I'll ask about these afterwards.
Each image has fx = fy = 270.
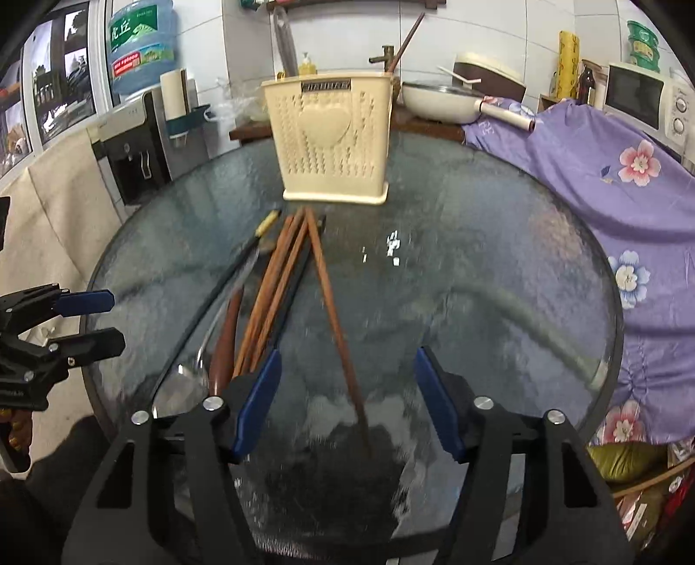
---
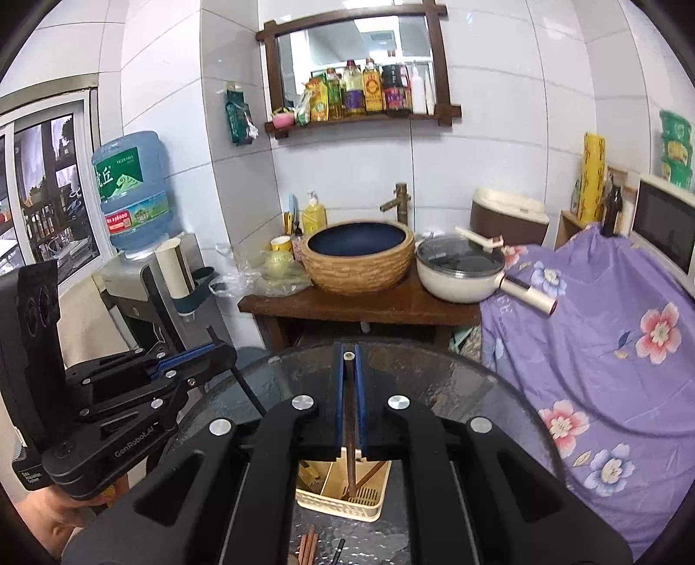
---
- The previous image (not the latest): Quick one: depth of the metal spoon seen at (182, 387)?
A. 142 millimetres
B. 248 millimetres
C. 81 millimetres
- A.
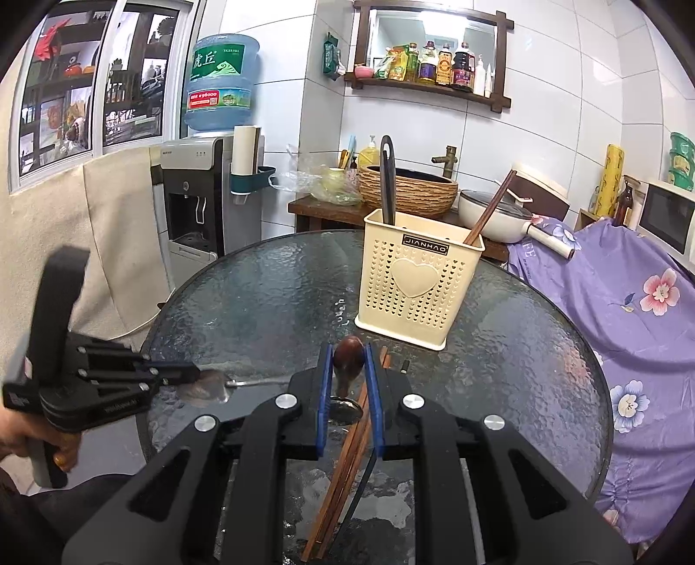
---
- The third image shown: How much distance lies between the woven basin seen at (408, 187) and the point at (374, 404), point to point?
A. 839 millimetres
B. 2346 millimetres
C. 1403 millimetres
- A.
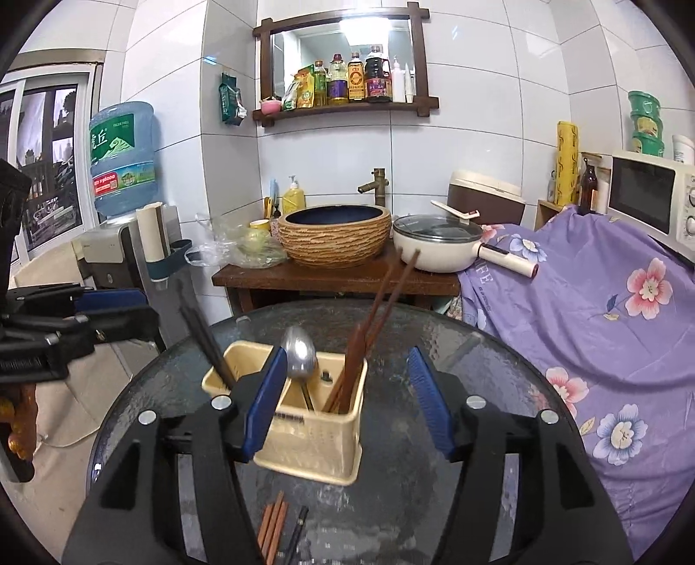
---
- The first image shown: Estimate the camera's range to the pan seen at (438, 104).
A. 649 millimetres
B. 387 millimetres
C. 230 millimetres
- A.
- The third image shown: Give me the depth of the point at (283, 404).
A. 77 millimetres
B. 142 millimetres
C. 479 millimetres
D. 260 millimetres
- A.
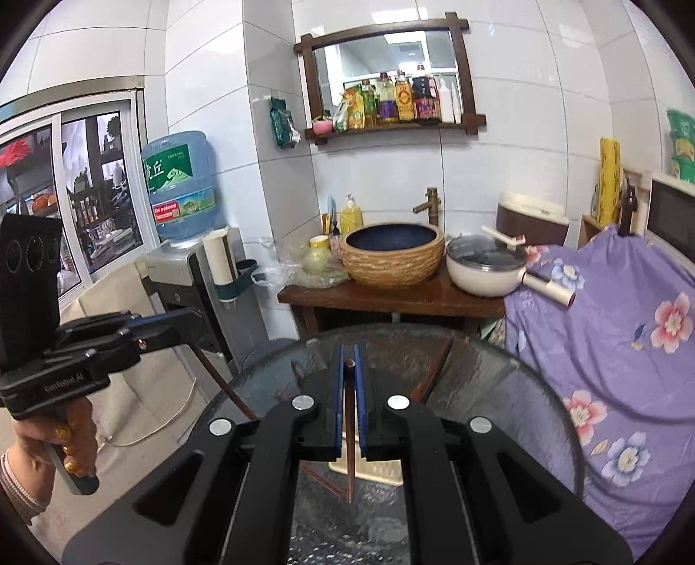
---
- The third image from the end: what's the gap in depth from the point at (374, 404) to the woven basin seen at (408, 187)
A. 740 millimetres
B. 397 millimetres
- A.
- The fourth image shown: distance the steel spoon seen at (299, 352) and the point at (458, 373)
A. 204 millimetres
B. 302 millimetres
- B.
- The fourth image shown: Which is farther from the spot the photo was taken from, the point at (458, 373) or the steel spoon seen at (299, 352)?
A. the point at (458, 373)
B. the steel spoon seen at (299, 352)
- A.
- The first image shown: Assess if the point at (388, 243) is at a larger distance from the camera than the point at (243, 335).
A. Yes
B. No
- A.
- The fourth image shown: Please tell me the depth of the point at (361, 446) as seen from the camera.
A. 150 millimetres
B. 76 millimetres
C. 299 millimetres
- C.
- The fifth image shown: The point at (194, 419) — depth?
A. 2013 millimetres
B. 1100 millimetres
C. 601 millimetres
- B.
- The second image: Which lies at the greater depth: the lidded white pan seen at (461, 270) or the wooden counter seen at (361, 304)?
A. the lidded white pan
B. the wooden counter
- B.
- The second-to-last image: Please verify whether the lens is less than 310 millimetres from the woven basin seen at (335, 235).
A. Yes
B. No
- B.
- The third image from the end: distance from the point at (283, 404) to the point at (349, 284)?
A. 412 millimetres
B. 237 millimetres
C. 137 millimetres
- A.
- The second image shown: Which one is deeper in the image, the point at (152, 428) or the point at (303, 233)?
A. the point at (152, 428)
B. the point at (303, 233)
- B.
